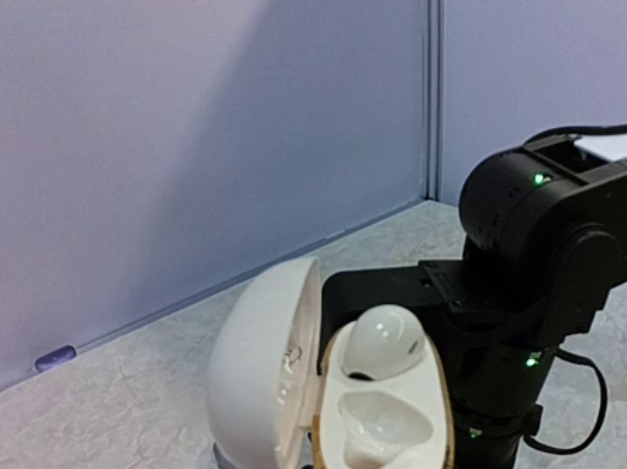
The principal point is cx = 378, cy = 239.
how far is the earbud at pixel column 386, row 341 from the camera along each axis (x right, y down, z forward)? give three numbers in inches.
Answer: 0.1, 0.7, 3.4
